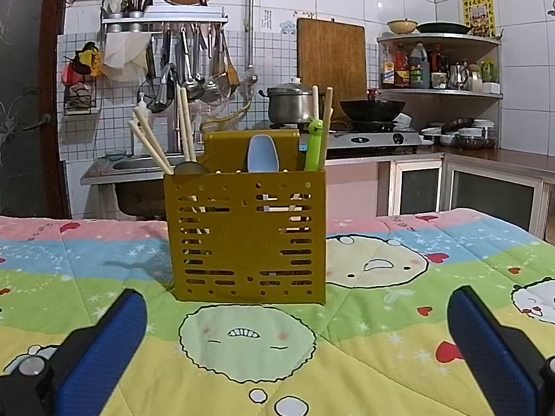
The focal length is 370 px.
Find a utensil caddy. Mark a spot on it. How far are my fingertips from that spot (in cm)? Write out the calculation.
Where the fingertips would meet: at (298, 282), depth ≈ 12.9 cm
Utensil caddy: at (245, 235), depth ≈ 33.7 cm
Forward = object depth - fingertip depth = 33.7 - 12.9 = 20.8 cm
Right of the fingertips ≈ -4.7 cm
Down from the fingertips ≈ 1.4 cm
Distance = √(forward² + right² + down²) = √(20.8² + (-4.7)² + 1.4²) = 21.4 cm
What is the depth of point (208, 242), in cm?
33.8
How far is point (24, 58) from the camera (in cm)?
131.3
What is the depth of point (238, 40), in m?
1.72
